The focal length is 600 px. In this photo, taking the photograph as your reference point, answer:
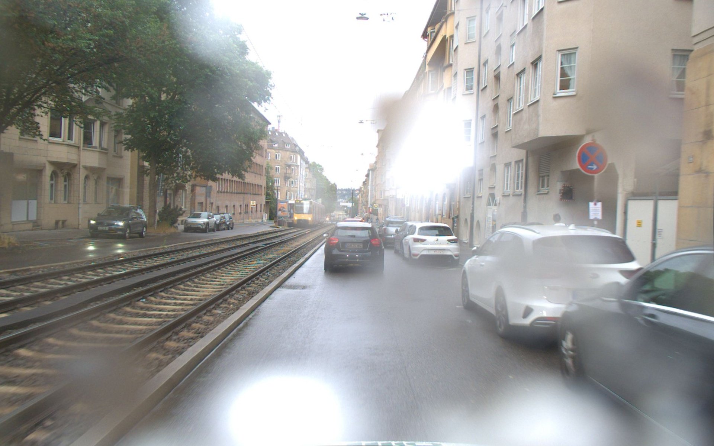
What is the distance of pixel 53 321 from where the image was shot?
29.0ft

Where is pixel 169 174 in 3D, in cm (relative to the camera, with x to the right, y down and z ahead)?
(-1371, -302, 4254)

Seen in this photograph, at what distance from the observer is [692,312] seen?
3834 mm

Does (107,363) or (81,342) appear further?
(81,342)

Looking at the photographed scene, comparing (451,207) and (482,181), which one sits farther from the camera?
(451,207)

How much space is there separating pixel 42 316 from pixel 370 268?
9443 mm

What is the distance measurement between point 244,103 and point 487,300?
102 feet

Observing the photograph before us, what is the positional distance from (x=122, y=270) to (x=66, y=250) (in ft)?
21.6

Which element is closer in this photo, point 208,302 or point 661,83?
point 208,302

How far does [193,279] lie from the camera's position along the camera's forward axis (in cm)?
1478

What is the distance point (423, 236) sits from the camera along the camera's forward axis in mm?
20632

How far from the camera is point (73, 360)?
6.83 m

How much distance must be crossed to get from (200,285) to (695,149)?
10.9 meters

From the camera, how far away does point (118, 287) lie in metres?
11.7

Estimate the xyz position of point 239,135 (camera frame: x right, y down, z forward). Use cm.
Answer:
(-794, -519, 3871)

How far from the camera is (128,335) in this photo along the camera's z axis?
827 cm

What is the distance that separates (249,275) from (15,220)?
19044 millimetres

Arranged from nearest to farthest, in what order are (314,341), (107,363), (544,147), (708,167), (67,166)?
(107,363) < (314,341) < (708,167) < (544,147) < (67,166)

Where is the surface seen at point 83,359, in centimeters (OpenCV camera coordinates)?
(-317, 153, 684)

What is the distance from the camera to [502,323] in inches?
327

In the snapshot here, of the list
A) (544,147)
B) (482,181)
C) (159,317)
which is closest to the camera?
(159,317)

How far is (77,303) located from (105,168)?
31.1 metres

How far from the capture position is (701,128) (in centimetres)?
1157
